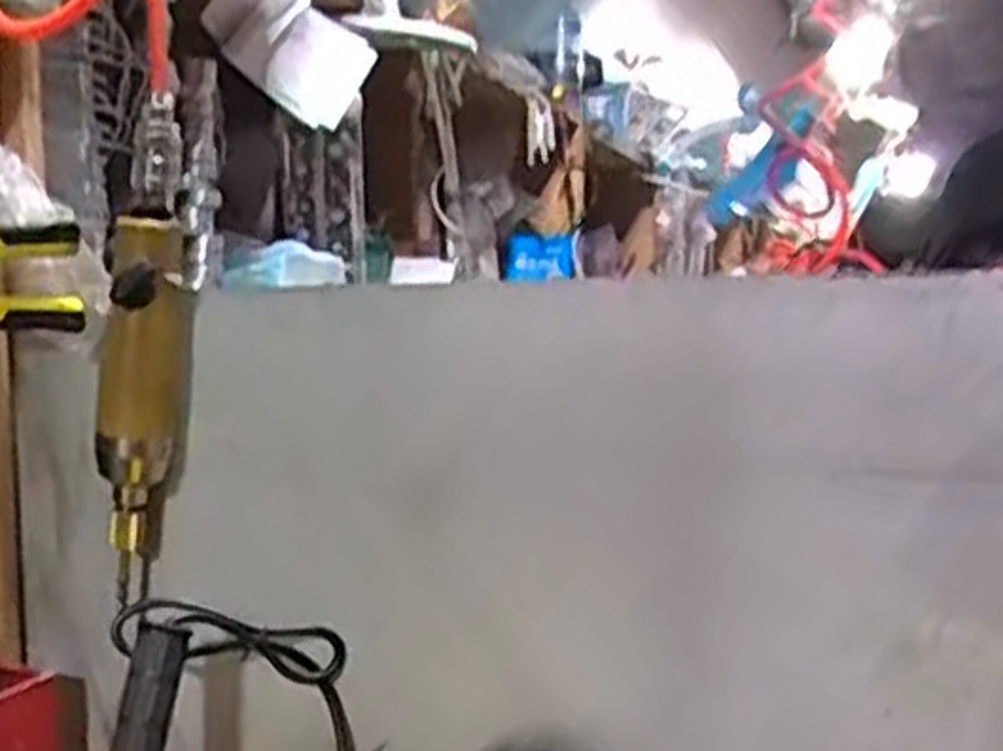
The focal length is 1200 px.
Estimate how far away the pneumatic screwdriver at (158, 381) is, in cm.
63.5
